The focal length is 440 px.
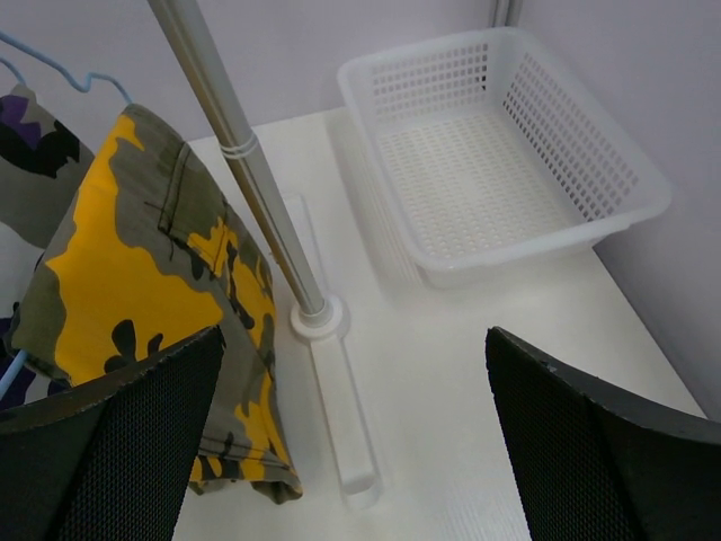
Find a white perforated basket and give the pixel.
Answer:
[586, 214]

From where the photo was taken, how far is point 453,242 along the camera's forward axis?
1.710 ft

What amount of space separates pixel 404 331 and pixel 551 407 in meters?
0.371

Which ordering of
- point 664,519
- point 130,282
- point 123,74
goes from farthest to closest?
point 123,74, point 130,282, point 664,519

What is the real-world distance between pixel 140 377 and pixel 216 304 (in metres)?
0.235

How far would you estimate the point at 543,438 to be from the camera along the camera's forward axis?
0.336ft

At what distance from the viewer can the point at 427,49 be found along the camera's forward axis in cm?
57.6

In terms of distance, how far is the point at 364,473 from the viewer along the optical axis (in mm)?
381

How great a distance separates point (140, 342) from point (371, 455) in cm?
24.0

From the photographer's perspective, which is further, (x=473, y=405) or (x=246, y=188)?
(x=473, y=405)

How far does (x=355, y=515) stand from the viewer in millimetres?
379

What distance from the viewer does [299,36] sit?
0.582m

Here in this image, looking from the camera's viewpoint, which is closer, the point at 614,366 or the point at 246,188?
the point at 246,188

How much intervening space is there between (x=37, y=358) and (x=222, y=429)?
120 millimetres

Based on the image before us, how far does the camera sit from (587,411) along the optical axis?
8.3cm

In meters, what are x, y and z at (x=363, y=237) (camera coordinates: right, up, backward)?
(0.004, 0.045, -0.543)

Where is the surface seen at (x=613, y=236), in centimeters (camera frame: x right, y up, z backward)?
(29.4, 4.4, -50.9)

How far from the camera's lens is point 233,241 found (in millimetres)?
392
